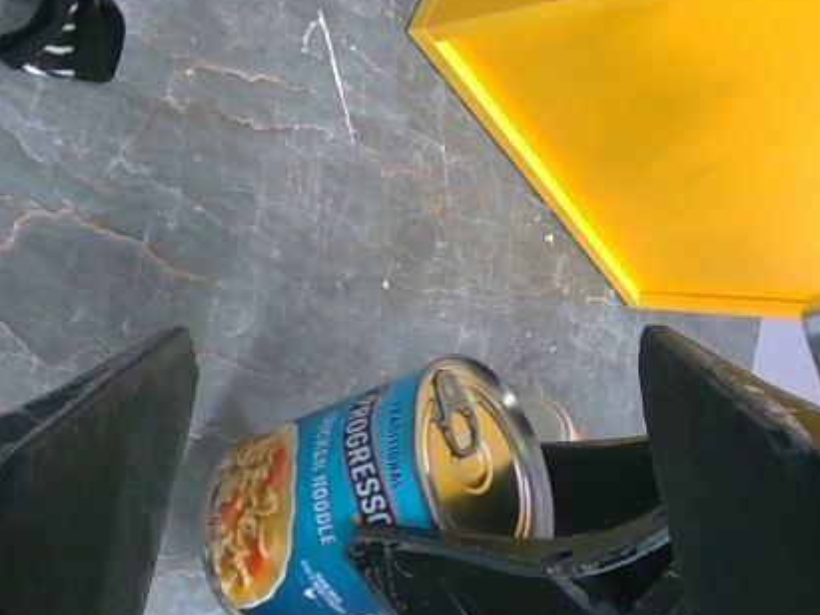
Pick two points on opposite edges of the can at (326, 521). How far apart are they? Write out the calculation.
Real size ≈ 13.2 cm
Opposite edges: (205, 572), (533, 436)
Size in pixels = sqrt((533 - 205)^2 + (572 - 436)^2) = 355 px
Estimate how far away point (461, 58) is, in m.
0.46
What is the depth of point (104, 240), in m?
0.31
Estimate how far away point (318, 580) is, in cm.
26.3
